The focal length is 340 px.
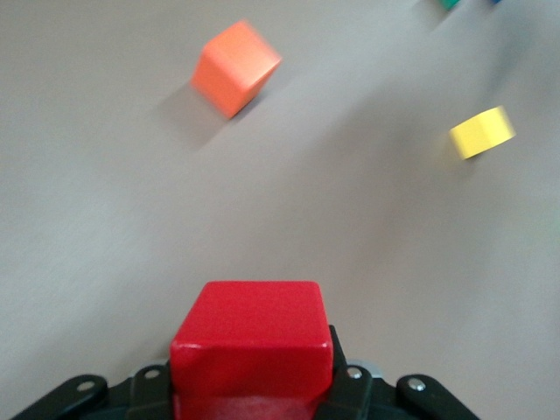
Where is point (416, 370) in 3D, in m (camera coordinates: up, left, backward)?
(-0.157, -0.133, -0.337)

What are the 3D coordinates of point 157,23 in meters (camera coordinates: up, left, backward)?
(0.174, 0.115, -0.307)

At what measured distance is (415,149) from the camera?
43.4 cm

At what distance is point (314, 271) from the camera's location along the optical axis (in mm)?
313

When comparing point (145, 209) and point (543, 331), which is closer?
point (145, 209)

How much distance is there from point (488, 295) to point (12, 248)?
486mm

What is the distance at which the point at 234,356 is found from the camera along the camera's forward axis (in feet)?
0.332

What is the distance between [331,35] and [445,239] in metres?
0.289

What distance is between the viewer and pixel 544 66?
0.729 meters

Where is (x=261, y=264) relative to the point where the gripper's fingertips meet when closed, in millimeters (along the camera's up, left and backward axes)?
(19, 8, -125)

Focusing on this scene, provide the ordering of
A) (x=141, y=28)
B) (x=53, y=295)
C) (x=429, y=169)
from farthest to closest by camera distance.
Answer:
1. (x=429, y=169)
2. (x=141, y=28)
3. (x=53, y=295)

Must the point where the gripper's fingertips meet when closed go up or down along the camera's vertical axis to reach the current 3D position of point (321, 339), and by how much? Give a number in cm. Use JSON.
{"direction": "up", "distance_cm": 2.4}

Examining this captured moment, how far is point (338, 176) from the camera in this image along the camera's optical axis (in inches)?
14.14

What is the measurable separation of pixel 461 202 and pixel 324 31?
283mm

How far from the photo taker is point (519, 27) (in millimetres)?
723

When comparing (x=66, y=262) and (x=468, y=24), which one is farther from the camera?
(x=468, y=24)

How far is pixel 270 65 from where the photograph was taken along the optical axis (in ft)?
0.973

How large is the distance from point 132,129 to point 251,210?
11.7 centimetres

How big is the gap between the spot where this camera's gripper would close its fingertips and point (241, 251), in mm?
127

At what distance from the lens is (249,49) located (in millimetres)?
291

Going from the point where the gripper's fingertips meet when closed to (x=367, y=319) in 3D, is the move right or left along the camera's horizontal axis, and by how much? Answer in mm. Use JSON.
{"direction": "right", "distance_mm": 93}

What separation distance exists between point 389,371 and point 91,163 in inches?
12.44

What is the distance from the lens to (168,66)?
0.300m

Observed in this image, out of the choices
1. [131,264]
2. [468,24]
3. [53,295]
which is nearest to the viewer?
[53,295]

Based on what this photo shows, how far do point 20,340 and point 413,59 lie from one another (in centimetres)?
54.6

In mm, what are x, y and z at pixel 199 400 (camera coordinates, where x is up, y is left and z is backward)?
(-59, 26, -106)
